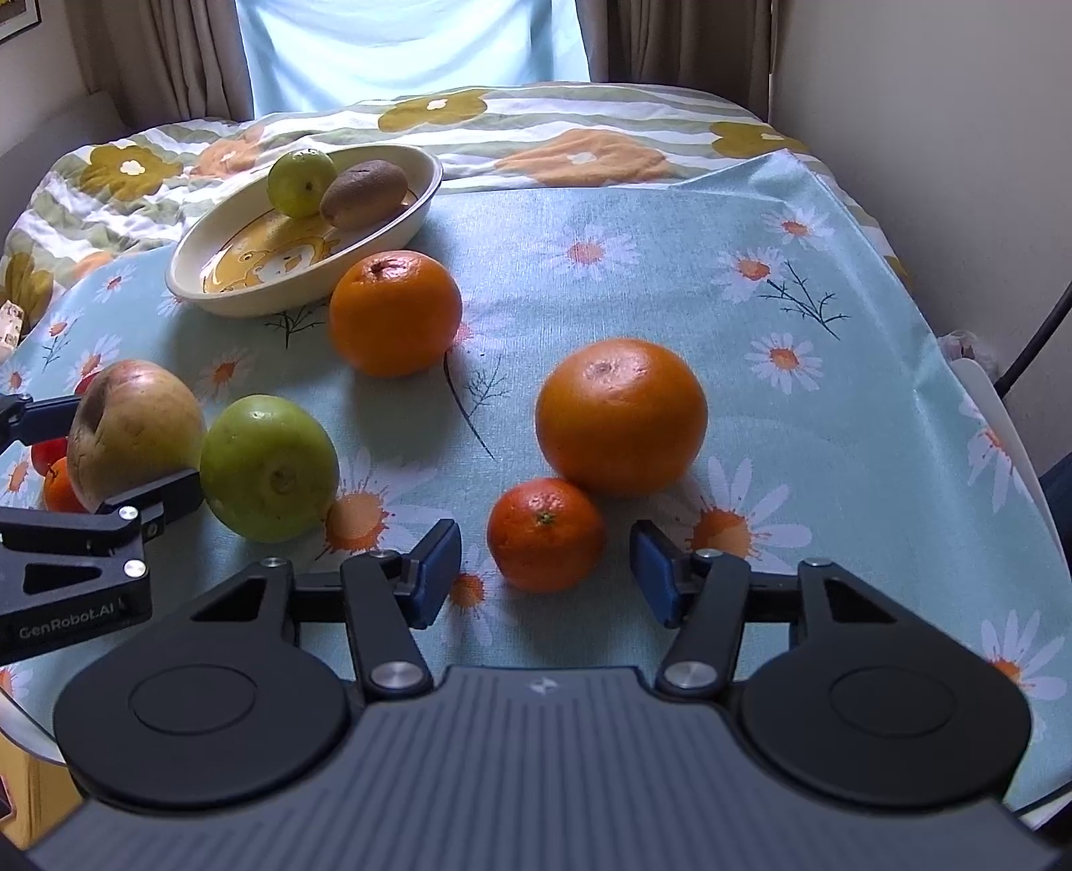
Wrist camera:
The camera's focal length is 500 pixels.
1. From the camera's view, which side of the small tangerine @ (546, 532) should I push, left or right, to slide it away from the kiwi @ (365, 182)?
left
2. If I poke the kiwi @ (365, 182) on its left side, will it slide toward the centre of the photo?
yes
3. If the image centre were the origin and the x-axis pointed left, would the small green fruit @ (301, 173)'s x value be positive or negative?
positive
4. Would the large orange @ (620, 415) lead if the large orange @ (620, 415) and the kiwi @ (365, 182) got reeled in toward the camera together?
yes
5. By the rule that equal-sized things look smaller with distance, which of two equal-sized objects at these positions would seem smallest, the kiwi @ (365, 182) or the small tangerine @ (546, 532)?
the kiwi
6. Suppose the lens is sharp at the distance of the large orange @ (620, 415). Is the small green fruit @ (301, 173) blurry from being in front of the focus or behind the focus?
behind the focus
